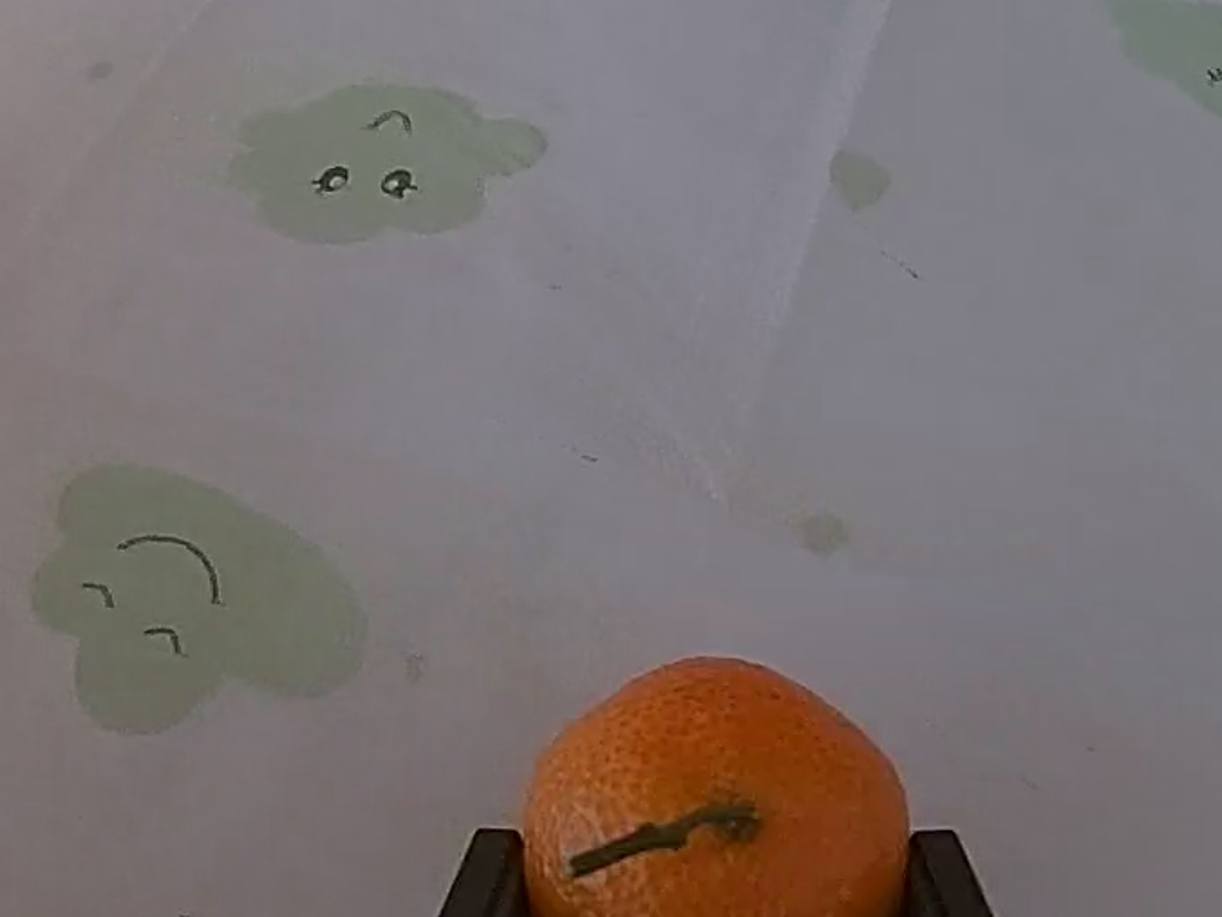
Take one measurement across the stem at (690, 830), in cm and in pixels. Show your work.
True size ≈ 1.8 cm
Edges: (570, 858), (759, 815)
Apparent size = √((759 − 570)² + (858 − 815)²) = 194 px
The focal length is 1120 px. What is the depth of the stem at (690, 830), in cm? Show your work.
Depth = focal length × true size ÷ apparent size = 1120 × 1.8 ÷ 194 = 10.4 cm
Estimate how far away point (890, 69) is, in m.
0.208
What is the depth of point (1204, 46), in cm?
20.9
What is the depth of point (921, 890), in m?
0.104
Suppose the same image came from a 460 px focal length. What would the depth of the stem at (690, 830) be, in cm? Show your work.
Depth = focal length × true size ÷ apparent size = 460 × 1.8 ÷ 194 = 4.3 cm
